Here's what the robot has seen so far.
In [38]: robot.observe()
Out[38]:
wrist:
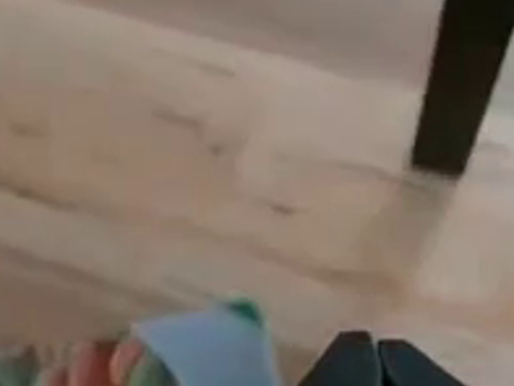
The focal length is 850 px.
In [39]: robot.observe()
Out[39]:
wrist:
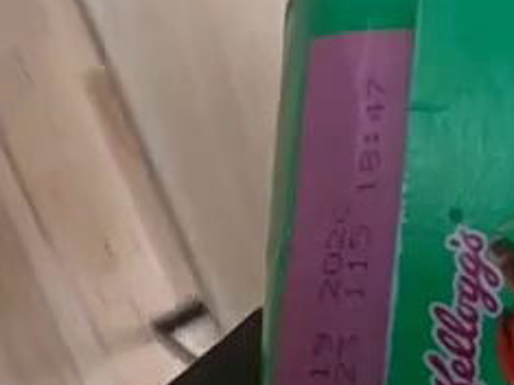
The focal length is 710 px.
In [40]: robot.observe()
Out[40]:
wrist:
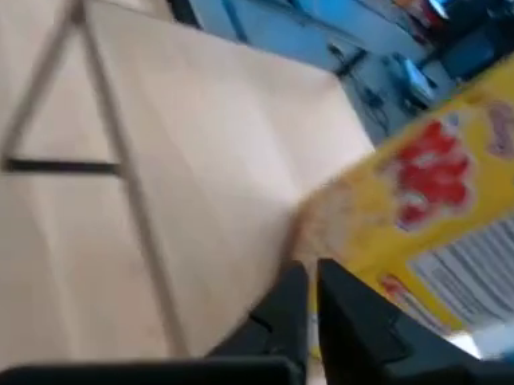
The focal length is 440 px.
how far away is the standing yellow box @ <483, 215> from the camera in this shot Approximately 11.6 centimetres
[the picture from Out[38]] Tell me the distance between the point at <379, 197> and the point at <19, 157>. Approximately 7.4 centimetres
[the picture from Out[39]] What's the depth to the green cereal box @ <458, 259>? Approximately 6.6 centimetres
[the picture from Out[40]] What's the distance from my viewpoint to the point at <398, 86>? Approximately 341.7 centimetres
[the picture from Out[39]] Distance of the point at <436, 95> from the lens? Approximately 6.9 centimetres
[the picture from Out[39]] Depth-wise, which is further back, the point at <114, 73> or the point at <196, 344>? The point at <196, 344>
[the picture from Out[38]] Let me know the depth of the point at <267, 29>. Approximately 18.6 centimetres
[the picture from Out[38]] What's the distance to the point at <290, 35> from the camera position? Approximately 18.5 centimetres
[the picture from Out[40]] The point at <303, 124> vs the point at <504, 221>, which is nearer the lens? The point at <504, 221>
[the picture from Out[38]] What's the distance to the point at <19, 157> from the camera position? Approximately 17.7 centimetres
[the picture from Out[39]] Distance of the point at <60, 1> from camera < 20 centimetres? No
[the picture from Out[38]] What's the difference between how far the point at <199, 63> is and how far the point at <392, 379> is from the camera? Approximately 9.5 centimetres
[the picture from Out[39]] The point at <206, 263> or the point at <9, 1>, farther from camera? The point at <9, 1>
